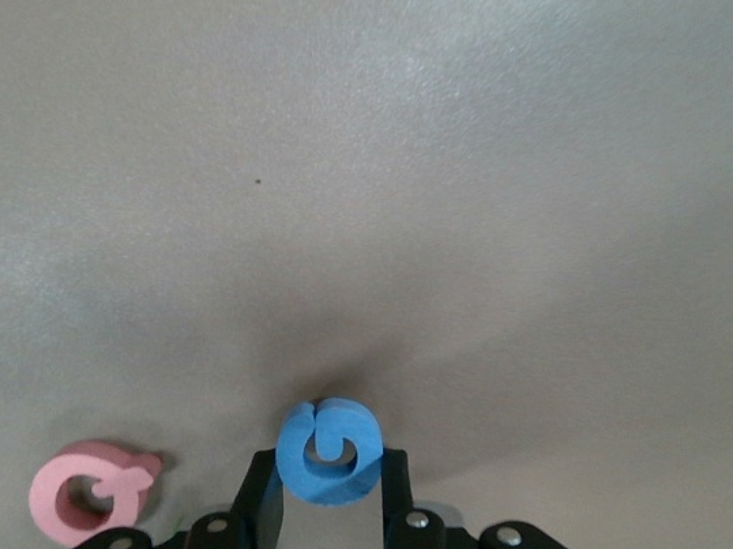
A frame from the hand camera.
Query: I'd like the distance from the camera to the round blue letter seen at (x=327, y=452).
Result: 5.7 in
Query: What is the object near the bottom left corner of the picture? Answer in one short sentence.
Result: It is a pink letter Q.
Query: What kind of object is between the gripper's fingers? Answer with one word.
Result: Letter
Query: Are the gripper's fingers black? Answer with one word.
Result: Yes
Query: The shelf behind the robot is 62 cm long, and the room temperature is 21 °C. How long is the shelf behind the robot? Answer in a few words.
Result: 62 cm
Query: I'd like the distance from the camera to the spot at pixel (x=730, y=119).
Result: 6.1 in
